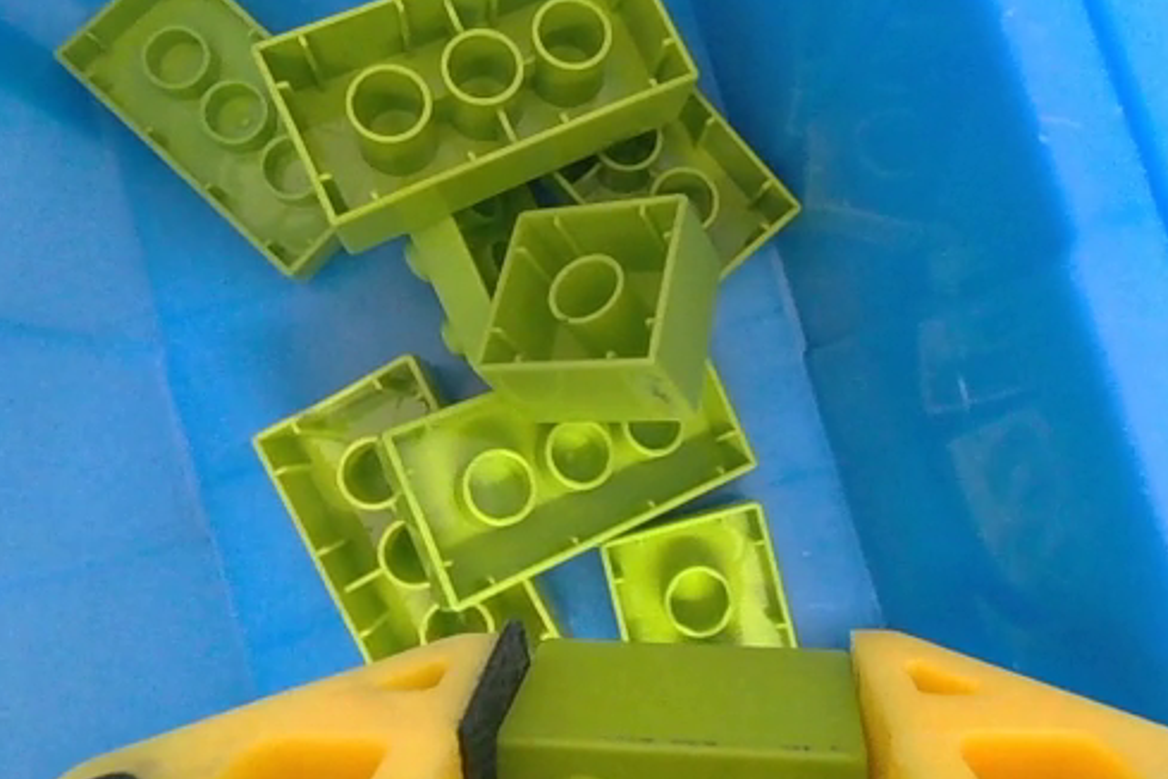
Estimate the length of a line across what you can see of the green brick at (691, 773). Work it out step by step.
Real size ≈ 3.0 cm
Endpoints: (500, 773), (868, 773)
Size in the image = 868 - 500 = 368 px
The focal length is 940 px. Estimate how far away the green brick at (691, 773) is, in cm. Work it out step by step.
Distance = focal length · real size / size in the image = 940 · 3.0 / 368 = 7.7 cm
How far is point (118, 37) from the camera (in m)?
0.182
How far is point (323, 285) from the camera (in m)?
0.190
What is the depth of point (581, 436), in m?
0.168
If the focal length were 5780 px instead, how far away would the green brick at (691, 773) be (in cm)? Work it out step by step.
Distance = focal length · real size / size in the image = 5780 · 3.0 / 368 = 47.1 cm
